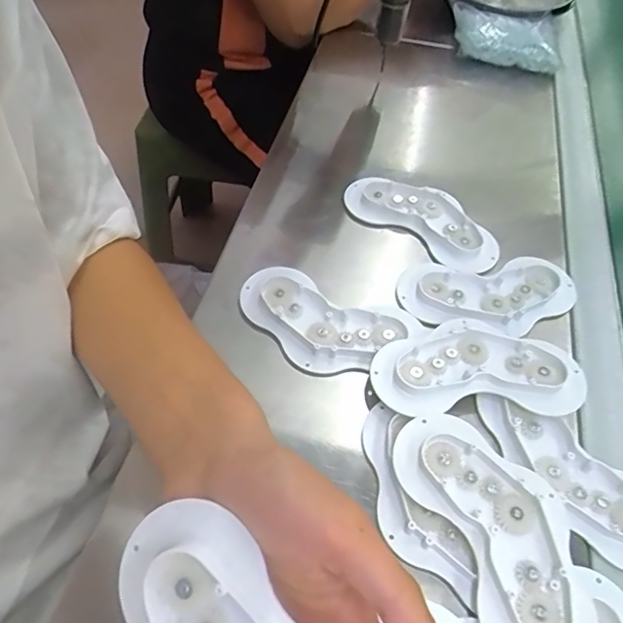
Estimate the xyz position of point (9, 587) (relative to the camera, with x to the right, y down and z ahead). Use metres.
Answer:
(-0.198, 0.182, 0.337)

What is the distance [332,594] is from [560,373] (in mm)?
244

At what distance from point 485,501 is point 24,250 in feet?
0.980

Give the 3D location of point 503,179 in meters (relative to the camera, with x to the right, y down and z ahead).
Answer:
(0.286, -0.196, 0.763)

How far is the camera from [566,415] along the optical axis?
0.354 m

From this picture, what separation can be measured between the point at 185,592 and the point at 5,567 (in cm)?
20.5

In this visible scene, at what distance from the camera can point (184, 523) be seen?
0.213 meters

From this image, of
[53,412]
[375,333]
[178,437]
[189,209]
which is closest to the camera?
[178,437]

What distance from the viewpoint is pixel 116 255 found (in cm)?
34.1

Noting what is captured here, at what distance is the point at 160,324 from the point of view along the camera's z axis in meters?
0.300

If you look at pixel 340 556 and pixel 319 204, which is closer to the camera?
pixel 340 556

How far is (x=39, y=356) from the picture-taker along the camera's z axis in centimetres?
31.6

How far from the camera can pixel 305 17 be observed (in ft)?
2.010

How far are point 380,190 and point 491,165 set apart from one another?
35.7cm

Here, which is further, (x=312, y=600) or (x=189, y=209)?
(x=189, y=209)

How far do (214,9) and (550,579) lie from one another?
774 millimetres

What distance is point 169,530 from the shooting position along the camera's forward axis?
21.4cm

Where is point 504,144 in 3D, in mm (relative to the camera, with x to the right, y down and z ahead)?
(260, -225, 690)

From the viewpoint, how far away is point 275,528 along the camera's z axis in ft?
0.654

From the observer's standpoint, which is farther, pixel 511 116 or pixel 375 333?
pixel 511 116

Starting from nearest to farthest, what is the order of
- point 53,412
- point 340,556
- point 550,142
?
point 340,556, point 53,412, point 550,142

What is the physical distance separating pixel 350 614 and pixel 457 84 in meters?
0.662

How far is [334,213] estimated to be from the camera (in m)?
0.484
